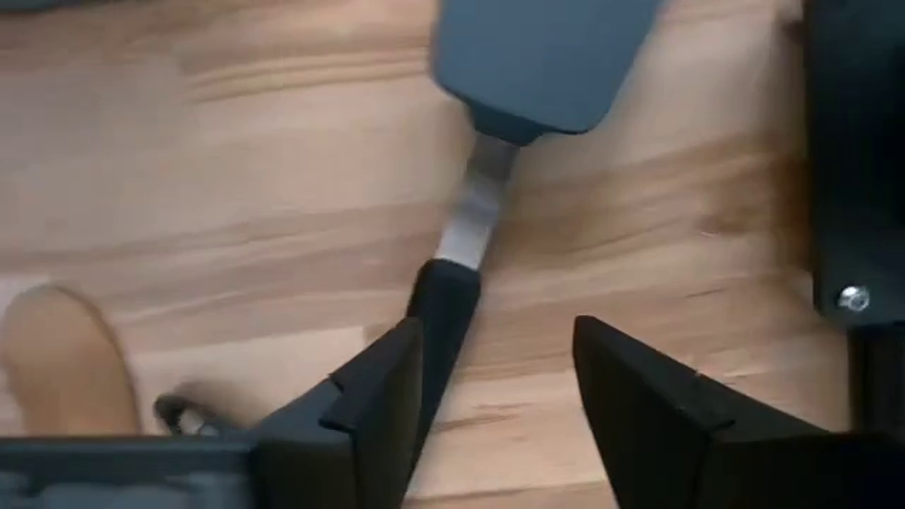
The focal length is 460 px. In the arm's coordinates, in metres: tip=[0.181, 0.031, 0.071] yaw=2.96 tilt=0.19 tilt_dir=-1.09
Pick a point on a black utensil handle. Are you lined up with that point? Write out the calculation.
Black utensil handle: pixel (447, 283)
Where the gripper would land: (510, 261)
Offset right in the picture ≈ -0.023 m
Offset up in the picture ≈ -0.006 m
Picture right, in the arm's axes = (cos(yaw), sin(yaw)) = (cos(2.96), sin(2.96)) = (-0.984, 0.181)
Picture up, in the arm's axes = (-sin(yaw), cos(yaw)) = (-0.181, -0.984)
Move = offset right · picture right + offset up · picture up = -0.023 · (-0.984, 0.181) + (-0.006) · (-0.181, -0.984) = (0.024, 0.002) m
Target = tip + move = (0.181, 0.031) + (0.024, 0.002) = (0.205, 0.033) m
Length of the move = √(0.024² + 0.002²) = 0.024 m
Lined up (within 0.02 m)? 0.024 ≥ 0.02, so no
